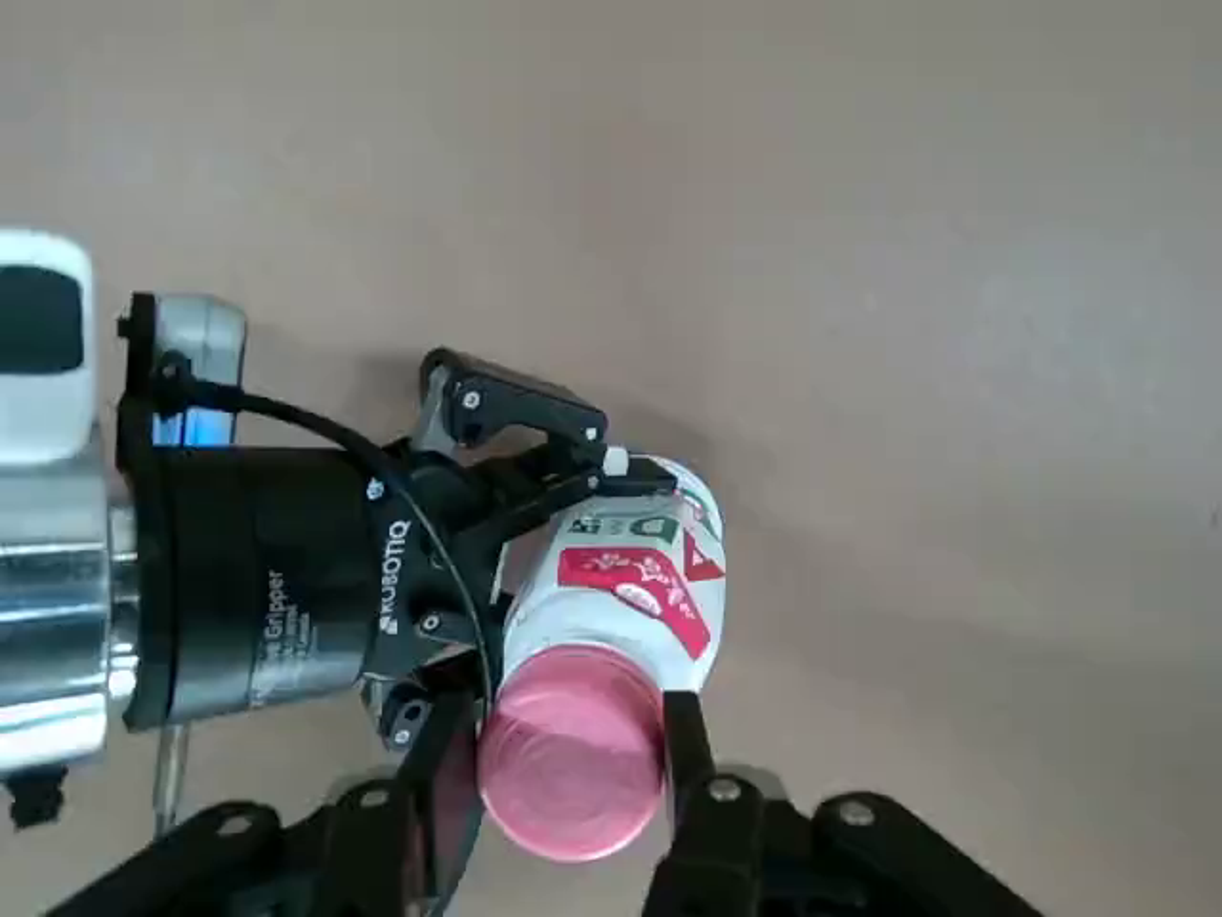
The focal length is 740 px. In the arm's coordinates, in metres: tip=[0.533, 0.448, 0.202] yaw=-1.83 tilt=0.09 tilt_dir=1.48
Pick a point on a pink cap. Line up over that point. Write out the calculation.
Pink cap: at (569, 755)
Spot straight below the gripper: (573, 720)
Gap right in the image ≈ 0.001 m
Gap up in the image ≈ -0.003 m
Image right, in the arm's axes = (cos(yaw), sin(yaw)) = (cos(-1.83), sin(-1.83)) = (-0.256, -0.967)
Image up, in the arm's axes = (-sin(yaw), cos(yaw)) = (0.967, -0.256)
Move = gap right · image right + gap up · image up = 0.001 · (-0.256, -0.967) + (-0.003) · (0.967, -0.256) = (-0.003, 0.000) m
Goal = tip + move = (0.533, 0.448) + (-0.003, 0.000) = (0.530, 0.448) m
Distance to move = √((-0.003)² + 0.000²) = 0.003 m
Lined up to begin with (within 0.02 m)? 0.003 < 0.02, so yes
